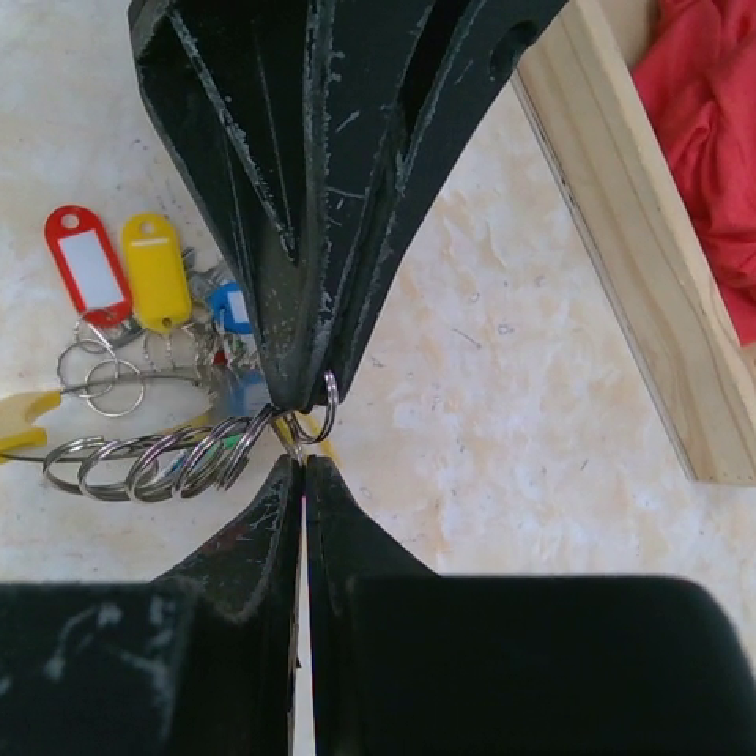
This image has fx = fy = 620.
> Moving left or right — which one takes the gripper away from the red cloth at 731,77?
left
> If the red cloth at 731,77 were picked up and set down at the yellow-tagged key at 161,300, which way would it have moved across the image: left or right?
left
> Compared to the red tag, is the red cloth at 731,77 more to the left or to the right in this photo?
right
> In the image, is the yellow-tagged key up or down from the red cloth at 731,77?
down
